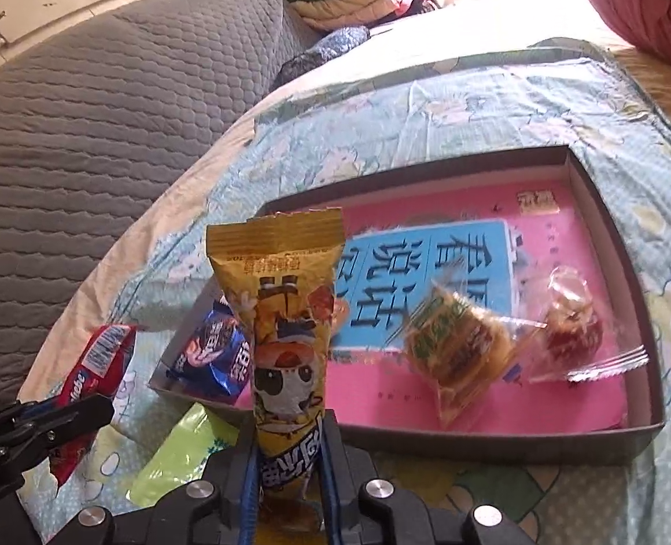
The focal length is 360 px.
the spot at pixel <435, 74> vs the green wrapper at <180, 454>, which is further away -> The spot at pixel <435, 74> is the farther one.
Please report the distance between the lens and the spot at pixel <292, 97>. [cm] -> Approximately 69.7 cm.
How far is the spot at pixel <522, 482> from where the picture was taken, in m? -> Looks like 0.119 m.
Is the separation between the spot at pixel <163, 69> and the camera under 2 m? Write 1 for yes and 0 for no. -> 1
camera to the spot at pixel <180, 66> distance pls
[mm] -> The spot at pixel <180, 66> sits about 839 mm away.
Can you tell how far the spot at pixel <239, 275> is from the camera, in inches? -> Looks like 3.7 in.
